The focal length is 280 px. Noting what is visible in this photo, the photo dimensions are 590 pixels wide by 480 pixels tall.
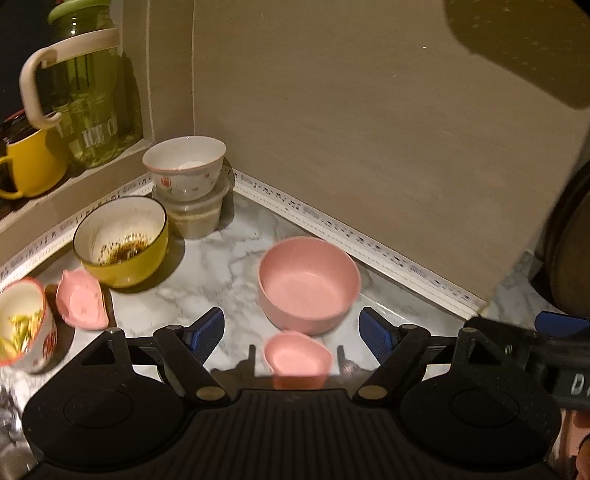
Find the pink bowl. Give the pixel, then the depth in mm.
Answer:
(308, 283), 347 mm

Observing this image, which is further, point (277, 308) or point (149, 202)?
point (149, 202)

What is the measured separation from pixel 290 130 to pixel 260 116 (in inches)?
1.91

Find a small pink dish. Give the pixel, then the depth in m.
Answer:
(297, 355), 0.276 m

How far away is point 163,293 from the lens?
320 millimetres

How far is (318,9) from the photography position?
20.0 cm

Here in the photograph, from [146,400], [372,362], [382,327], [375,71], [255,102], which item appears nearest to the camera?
[146,400]

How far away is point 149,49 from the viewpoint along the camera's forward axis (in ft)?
0.867

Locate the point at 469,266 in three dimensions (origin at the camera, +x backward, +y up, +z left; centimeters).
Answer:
(-25.7, -2.2, -19.4)

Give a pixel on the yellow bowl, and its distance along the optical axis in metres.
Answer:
(122, 242), 0.347 metres

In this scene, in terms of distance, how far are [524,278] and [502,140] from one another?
0.398 m

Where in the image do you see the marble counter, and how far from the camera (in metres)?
[229,266], 0.366 metres

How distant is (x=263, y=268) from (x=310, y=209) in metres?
0.105

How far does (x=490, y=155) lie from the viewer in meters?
0.189

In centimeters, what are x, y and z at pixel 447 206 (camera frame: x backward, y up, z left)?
(-24.2, 4.0, -15.5)

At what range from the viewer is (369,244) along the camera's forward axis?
1.075ft

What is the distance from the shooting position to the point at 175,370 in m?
0.068

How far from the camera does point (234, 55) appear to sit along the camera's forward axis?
0.947 ft

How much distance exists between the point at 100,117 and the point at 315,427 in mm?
400

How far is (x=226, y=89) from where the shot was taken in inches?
12.93

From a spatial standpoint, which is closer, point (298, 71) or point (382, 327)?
point (382, 327)
